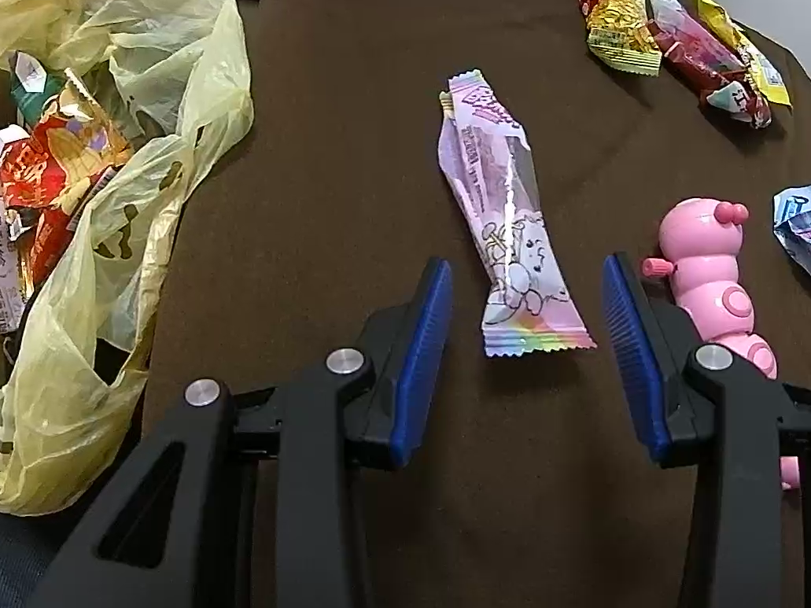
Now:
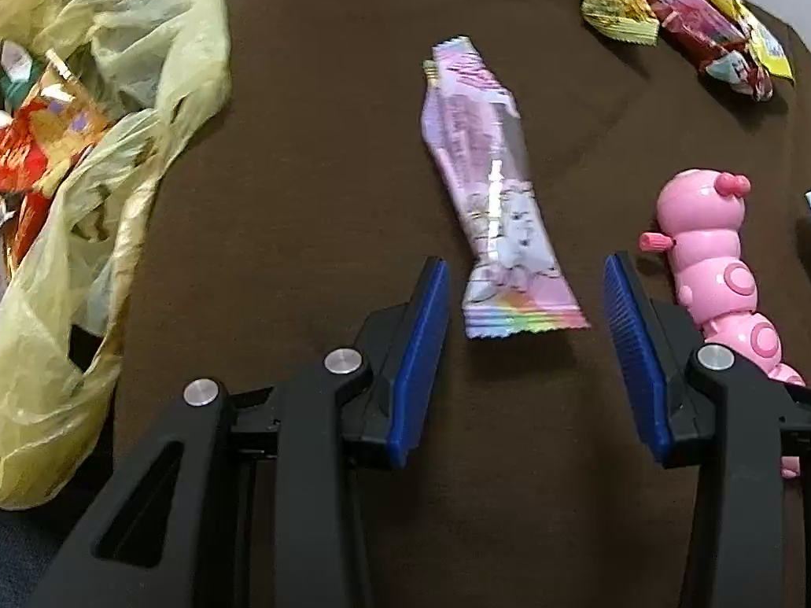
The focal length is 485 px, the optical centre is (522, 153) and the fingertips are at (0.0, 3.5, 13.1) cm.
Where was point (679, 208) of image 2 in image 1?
[680, 235]
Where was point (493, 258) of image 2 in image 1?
[508, 283]
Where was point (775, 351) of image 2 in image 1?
[771, 369]
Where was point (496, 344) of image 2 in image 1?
[510, 361]
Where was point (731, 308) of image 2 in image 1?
[729, 329]
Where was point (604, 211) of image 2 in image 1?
[606, 237]
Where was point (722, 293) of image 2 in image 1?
[720, 316]
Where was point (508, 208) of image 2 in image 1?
[522, 237]
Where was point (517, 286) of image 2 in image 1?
[530, 309]
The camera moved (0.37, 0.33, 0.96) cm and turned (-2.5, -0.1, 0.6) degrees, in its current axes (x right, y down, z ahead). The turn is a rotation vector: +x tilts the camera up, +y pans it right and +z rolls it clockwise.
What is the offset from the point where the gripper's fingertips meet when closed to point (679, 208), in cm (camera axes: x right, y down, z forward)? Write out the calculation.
Match in image 1: (680, 235)
Lens distortion: small
Corrected for the turn = (680, 235) rotated by (2.5, 0.1, -0.6) degrees = (681, 212)
Disparity in y = 212 − 208 = 4 px, too small to triangulate
Depth ≈ 18.1 cm
Right of the camera ≈ 6.1 cm
Down from the camera ≈ 2.1 cm
Offset = (right, down, depth) − fingertips = (6.1, 2.1, 18.1) − (0.0, 3.5, 13.1) = (6.1, -1.4, 5.0) cm
Is that point where the fingertips would close? no
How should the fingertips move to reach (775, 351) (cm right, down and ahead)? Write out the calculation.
Match in image 1: (771, 369)
Lens distortion: too large to triangulate
Depth ≈ 15.0 cm
Right of the camera ≈ 9.3 cm
Down from the camera ≈ 7.3 cm
Offset = (right, down, depth) − fingertips = (9.3, 7.3, 15.0) − (0.0, 3.5, 13.1) = (9.3, 3.8, 1.9) cm
Is that point where the fingertips would close? no
